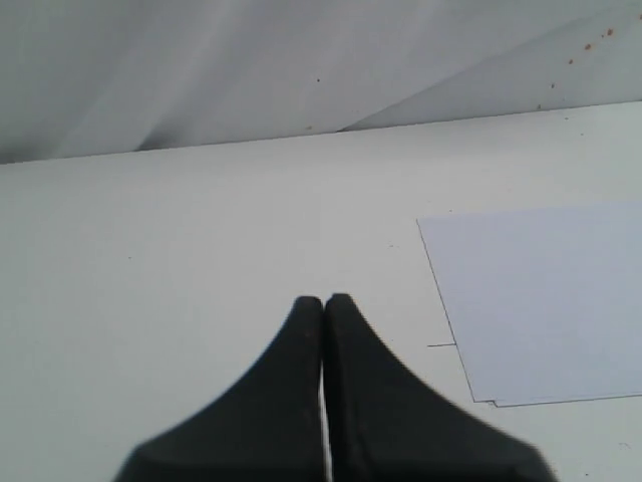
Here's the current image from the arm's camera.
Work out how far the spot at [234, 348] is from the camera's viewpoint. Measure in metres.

Its depth is about 0.375m.

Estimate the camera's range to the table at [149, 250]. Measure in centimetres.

I'd say 49.7cm.

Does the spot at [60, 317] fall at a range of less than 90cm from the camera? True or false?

true

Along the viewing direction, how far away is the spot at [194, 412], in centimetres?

About 33.2cm from the camera.

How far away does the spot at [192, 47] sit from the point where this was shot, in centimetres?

63.1cm or so.

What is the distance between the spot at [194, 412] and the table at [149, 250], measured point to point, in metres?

Around 0.210m, point to point.

